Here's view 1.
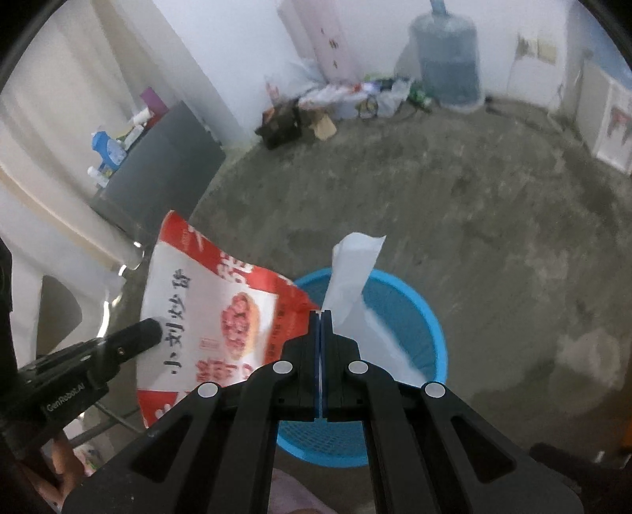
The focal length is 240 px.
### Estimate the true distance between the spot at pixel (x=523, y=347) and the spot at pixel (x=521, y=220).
31.5 cm

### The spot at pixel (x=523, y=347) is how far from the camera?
35.3 cm

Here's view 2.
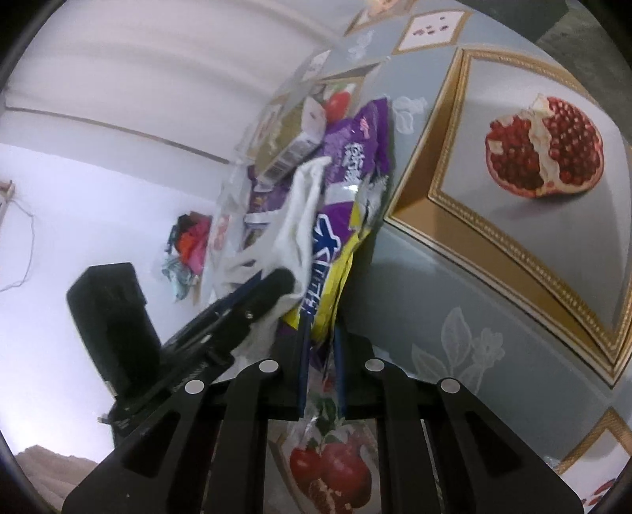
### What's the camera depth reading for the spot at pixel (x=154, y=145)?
100.3 cm

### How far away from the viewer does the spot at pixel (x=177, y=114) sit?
91.8 cm

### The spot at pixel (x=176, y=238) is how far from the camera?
120.9 cm

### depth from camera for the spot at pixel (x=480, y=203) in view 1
52.7 cm

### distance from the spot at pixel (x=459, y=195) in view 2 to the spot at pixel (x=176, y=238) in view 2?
143.9 cm

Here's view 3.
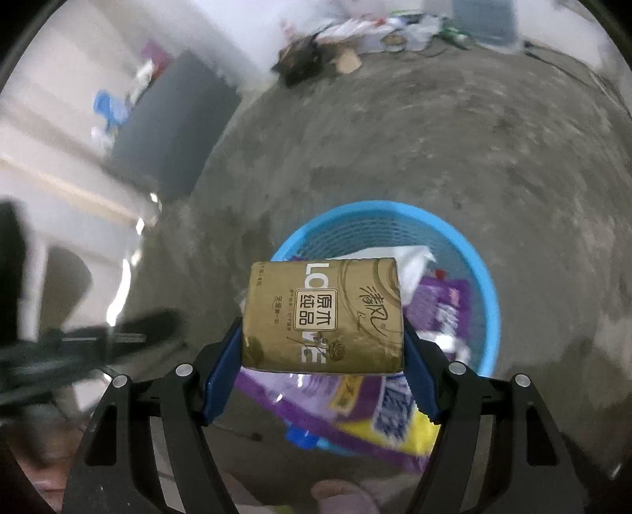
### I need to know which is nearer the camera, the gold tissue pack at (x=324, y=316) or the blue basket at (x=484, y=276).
the gold tissue pack

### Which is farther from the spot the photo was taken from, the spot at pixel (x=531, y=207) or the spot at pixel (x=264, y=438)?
the spot at pixel (x=264, y=438)

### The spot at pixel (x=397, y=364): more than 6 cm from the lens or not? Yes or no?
yes

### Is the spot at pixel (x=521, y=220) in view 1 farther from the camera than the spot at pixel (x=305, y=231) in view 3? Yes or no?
yes

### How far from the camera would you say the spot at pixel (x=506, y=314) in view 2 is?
8.6 cm

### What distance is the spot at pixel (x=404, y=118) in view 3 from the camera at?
50.4 cm

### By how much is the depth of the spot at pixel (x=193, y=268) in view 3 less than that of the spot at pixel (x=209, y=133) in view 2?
39.8 cm

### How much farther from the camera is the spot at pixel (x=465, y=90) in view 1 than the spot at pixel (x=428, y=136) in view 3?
18.5 cm

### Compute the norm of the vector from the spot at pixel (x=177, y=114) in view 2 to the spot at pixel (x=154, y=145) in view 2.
23.7 cm

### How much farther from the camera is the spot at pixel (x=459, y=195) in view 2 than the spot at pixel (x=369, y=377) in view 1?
4.3 cm

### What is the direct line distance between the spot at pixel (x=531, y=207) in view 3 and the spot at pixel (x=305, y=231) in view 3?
41.4 cm

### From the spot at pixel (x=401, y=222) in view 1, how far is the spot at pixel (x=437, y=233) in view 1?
9.2 cm

